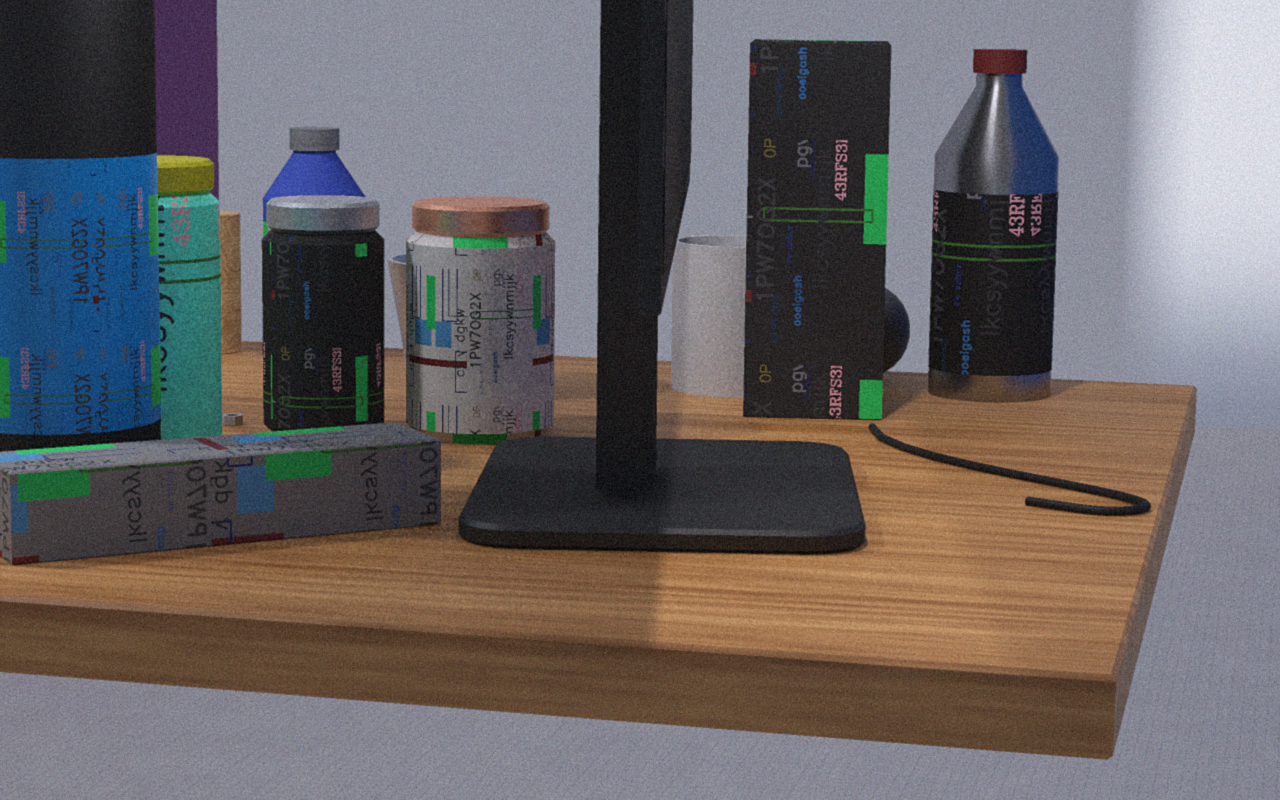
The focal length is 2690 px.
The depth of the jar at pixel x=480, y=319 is 1.33 m.
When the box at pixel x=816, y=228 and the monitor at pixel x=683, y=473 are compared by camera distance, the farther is the box.
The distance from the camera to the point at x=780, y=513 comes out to 1.13 m.
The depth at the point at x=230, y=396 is 1.49 m.
